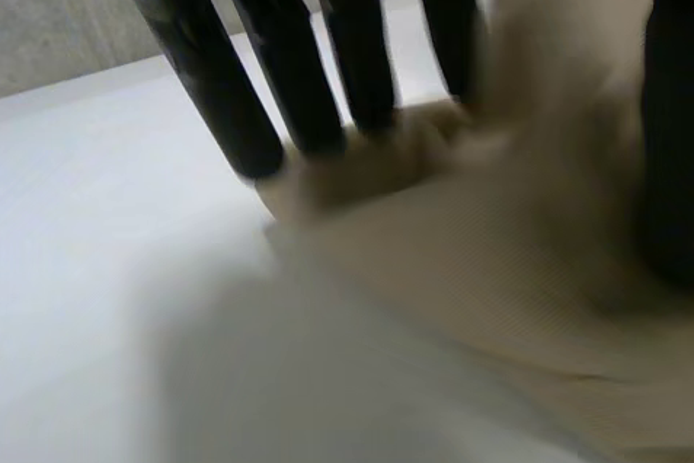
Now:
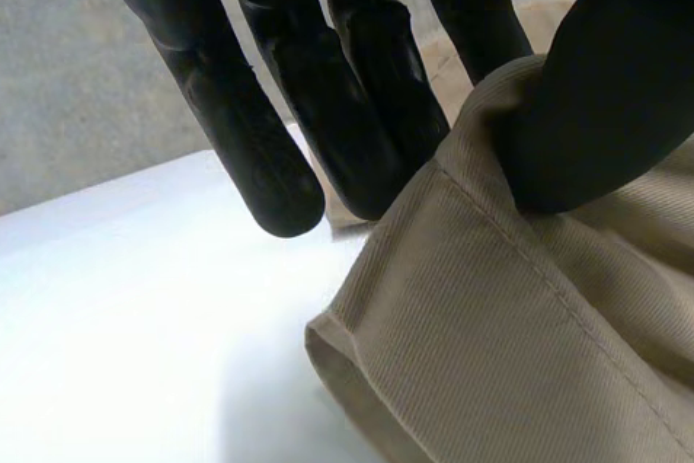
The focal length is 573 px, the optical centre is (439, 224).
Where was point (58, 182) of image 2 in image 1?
out of view
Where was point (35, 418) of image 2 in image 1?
out of view
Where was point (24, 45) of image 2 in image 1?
out of view
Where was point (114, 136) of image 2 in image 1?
out of view
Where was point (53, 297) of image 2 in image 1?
out of view
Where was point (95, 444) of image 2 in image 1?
out of view
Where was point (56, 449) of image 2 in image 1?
out of view
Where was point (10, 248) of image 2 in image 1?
out of view
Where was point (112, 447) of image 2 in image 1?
out of view
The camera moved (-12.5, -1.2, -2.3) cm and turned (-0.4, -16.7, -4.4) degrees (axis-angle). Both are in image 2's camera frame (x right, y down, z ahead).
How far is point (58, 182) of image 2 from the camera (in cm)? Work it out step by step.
Same point in image 1: out of view, so can't triangulate
Depth: about 59.9 cm
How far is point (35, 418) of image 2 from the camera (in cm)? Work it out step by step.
Same point in image 1: out of view, so can't triangulate
Depth: about 24.1 cm
